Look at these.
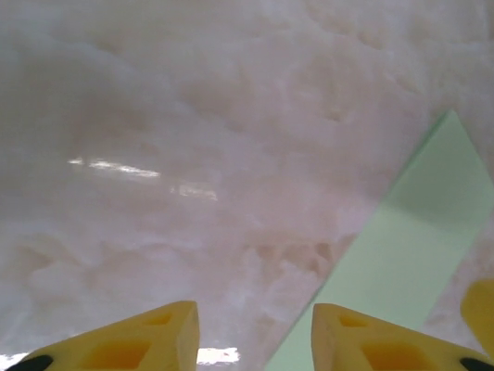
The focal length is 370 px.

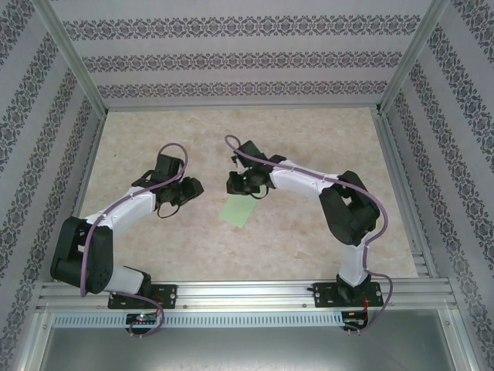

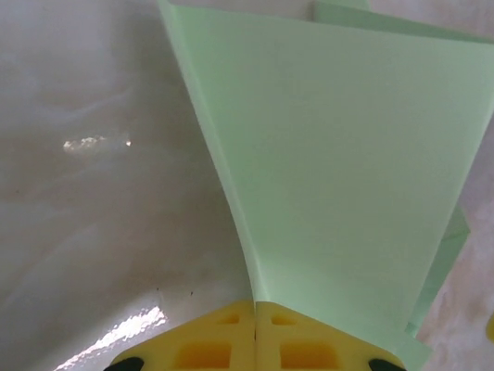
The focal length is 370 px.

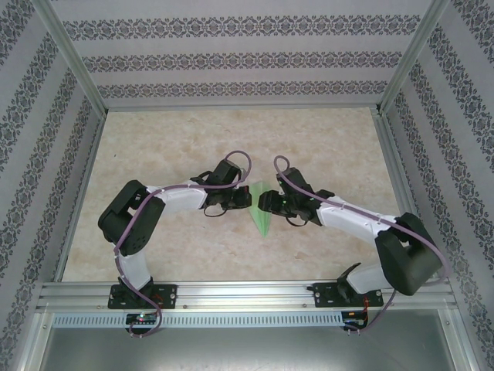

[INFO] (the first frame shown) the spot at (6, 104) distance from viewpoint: 4.6in.
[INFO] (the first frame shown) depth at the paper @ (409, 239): 9.0in.
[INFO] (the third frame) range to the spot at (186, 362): 2.8in.
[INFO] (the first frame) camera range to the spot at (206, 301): 6.4in.
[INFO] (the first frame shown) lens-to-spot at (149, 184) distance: 5.7in.
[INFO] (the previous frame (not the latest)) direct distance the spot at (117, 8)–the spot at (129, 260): 2.6in.
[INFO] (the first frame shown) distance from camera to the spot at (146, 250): 5.8in.
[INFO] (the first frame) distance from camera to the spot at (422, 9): 8.1in.
